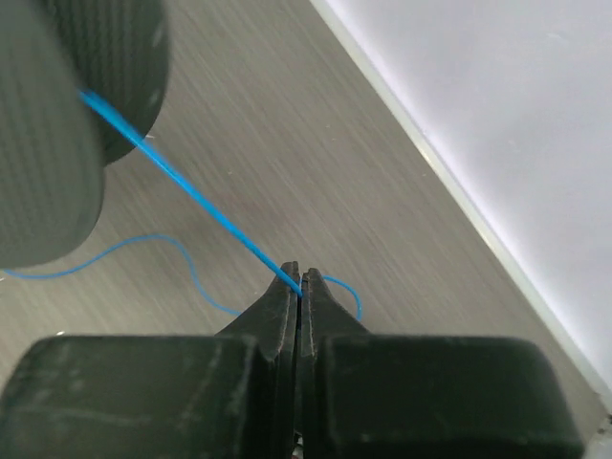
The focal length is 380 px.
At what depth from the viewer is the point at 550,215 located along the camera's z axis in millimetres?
492

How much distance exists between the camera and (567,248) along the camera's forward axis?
0.50 m

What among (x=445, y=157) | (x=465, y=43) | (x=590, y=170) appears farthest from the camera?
(x=445, y=157)

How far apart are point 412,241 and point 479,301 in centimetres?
12.9

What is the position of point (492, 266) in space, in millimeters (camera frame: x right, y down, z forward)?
(273, 55, 547)

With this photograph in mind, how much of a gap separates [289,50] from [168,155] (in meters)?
0.24

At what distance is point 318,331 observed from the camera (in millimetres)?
83

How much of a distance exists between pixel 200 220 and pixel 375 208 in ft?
0.76

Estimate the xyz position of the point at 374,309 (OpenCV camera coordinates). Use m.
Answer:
(0.086, 0.103, 0.479)

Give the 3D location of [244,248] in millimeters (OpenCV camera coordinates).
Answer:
(-76, 23, 454)

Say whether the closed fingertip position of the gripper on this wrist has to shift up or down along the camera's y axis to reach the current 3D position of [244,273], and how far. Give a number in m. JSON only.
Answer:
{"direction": "down", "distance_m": 0.034}

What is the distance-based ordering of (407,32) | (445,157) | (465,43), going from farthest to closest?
1. (445,157)
2. (407,32)
3. (465,43)

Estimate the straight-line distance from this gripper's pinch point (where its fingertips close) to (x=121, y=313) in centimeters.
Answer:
32.5

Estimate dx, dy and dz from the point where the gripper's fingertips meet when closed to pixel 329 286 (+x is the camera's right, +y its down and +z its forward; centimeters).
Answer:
(3.0, 5.4, 32.1)

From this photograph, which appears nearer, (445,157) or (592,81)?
(592,81)

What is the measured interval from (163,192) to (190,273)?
102 millimetres

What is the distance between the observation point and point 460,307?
515 mm

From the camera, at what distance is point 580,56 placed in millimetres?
375

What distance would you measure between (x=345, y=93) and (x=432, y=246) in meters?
0.26

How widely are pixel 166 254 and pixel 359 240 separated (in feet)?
0.79

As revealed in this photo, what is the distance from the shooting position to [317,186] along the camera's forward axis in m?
0.50

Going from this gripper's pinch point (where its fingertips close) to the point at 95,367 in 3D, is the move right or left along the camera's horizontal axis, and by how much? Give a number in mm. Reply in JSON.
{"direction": "left", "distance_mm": 16}

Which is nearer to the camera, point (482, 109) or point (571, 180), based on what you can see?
point (571, 180)

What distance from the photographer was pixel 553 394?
0.03 metres

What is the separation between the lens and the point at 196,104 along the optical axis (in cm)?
48.3

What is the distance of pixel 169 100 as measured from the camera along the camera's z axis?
0.47 m

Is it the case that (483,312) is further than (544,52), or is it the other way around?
(483,312)
